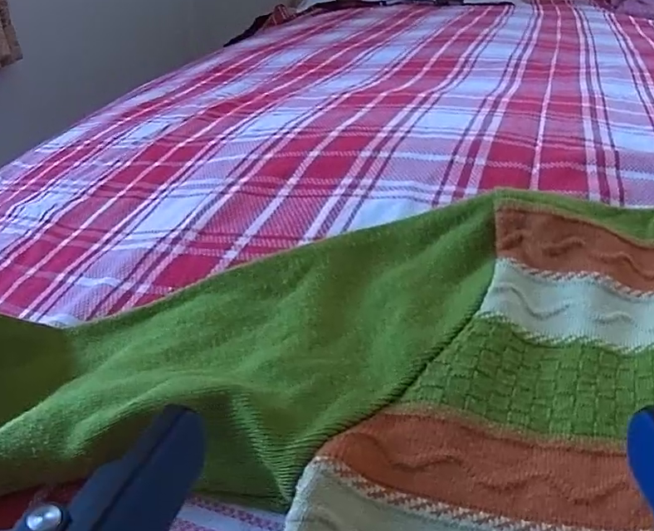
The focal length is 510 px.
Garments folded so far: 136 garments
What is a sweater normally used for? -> It is worn on the upper body to keep warm.
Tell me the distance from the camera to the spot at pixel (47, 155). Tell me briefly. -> Around 51.7 cm.
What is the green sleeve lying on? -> A plaid bed cover
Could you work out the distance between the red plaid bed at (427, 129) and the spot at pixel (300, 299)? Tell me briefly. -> It's about 21.1 cm.
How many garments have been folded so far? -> So far, 136 garments have been folded.
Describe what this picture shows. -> A knitted sweater with a green sleeve and orange, white and green bands is spread out on a red and white plaid bed cover, with the tips of a gripper at the bottom and right edges.
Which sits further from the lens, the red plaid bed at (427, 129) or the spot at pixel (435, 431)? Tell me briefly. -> The red plaid bed at (427, 129) lies farther out.
